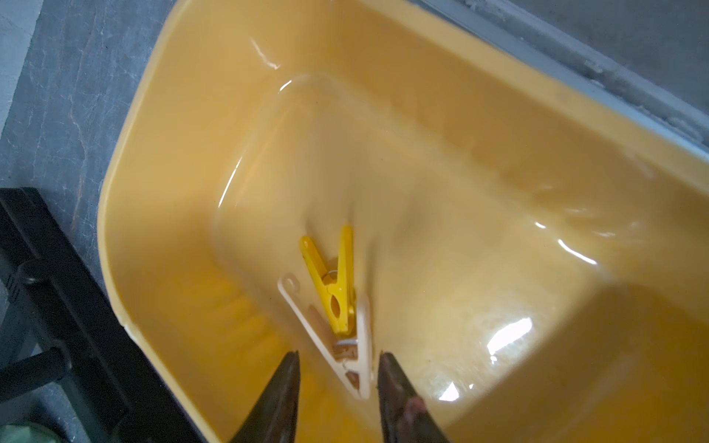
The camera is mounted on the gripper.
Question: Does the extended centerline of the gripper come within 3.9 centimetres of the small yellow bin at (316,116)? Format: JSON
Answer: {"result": false}

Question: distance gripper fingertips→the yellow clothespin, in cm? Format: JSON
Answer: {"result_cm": 4.6}

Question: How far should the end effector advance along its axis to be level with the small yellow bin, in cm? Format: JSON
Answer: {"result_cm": 9.7}

